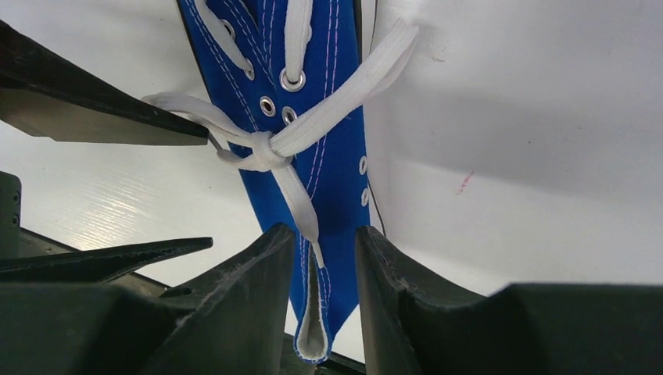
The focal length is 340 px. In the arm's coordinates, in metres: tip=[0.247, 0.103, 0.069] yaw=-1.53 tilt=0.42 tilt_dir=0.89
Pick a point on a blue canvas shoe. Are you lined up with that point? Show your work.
Blue canvas shoe: pixel (288, 81)
Where the gripper would land: (325, 223)
Gap right in the image ≈ -0.017 m
Gap up in the image ≈ 0.061 m
Image right, in the arm's axes = (cos(yaw), sin(yaw)) = (cos(-1.53), sin(-1.53)) = (0.041, -0.999)
Image up, in the arm's axes = (-sin(yaw), cos(yaw)) = (0.999, 0.041)
Move = gap right · image right + gap up · image up = -0.017 · (0.041, -0.999) + 0.061 · (0.999, 0.041) = (0.060, 0.019) m
Target = tip + move = (0.247, 0.103) + (0.060, 0.019) = (0.307, 0.122) m
Distance to move = √(0.060² + 0.019²) = 0.063 m
Lined up (within 0.02 m)? 0.063 ≥ 0.02, so no
